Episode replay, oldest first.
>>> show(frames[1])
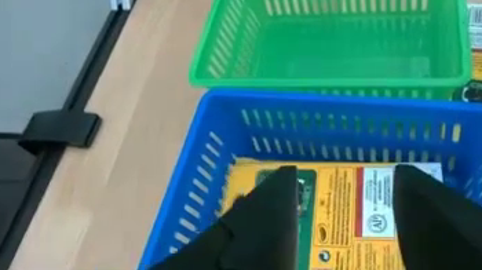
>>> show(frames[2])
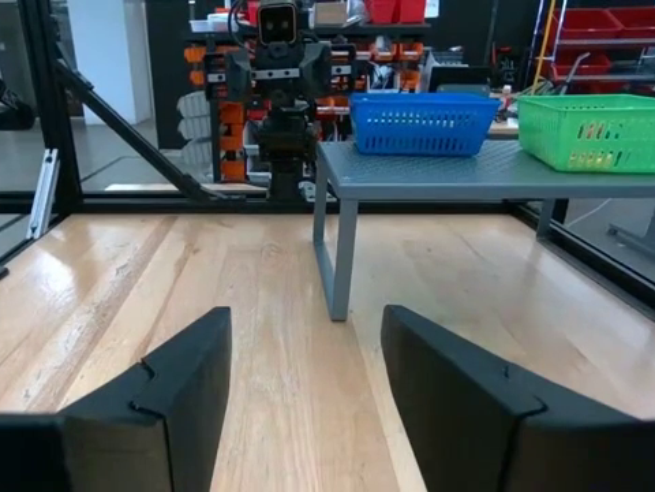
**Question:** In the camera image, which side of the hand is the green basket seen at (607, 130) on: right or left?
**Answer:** right

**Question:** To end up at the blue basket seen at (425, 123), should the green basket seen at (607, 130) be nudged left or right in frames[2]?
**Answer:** left

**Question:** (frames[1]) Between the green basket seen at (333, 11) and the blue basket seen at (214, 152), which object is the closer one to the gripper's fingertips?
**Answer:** blue basket

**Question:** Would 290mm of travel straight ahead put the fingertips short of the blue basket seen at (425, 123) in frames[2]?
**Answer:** yes

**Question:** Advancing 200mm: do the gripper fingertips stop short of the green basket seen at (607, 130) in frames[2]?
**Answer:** yes

